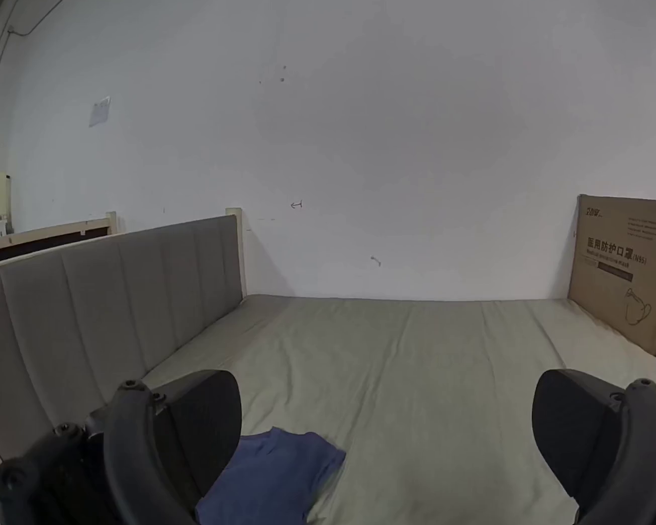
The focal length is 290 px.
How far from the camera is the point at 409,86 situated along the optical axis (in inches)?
37.97

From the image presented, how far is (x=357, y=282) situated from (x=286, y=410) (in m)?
0.711

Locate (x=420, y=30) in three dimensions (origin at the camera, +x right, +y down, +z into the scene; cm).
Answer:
(33.9, -97.7, 89.0)

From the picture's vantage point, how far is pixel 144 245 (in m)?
0.662

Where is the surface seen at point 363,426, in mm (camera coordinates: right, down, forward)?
(56, 318, 496)

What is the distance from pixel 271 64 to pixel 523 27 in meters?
1.161

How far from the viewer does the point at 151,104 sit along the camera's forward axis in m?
1.209

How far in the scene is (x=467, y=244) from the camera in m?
1.063

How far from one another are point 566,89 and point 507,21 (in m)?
0.417

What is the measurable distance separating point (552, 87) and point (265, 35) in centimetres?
132.6

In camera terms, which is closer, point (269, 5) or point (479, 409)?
point (479, 409)

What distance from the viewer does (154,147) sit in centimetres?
125.3

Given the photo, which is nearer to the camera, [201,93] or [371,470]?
[371,470]

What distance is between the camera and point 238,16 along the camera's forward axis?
102.3 cm

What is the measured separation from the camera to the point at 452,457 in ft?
1.269

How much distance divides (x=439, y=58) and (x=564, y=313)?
3.855 feet

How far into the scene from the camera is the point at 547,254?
0.995m

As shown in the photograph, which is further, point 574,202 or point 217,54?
point 217,54

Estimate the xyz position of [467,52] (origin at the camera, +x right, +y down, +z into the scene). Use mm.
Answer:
(541, -883, 871)

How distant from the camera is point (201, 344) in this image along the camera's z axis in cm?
82.0

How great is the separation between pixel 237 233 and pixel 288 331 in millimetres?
505

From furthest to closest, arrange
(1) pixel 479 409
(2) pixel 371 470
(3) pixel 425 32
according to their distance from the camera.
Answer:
(3) pixel 425 32, (1) pixel 479 409, (2) pixel 371 470

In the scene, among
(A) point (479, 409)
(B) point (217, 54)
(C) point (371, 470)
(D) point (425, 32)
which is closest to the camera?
(C) point (371, 470)
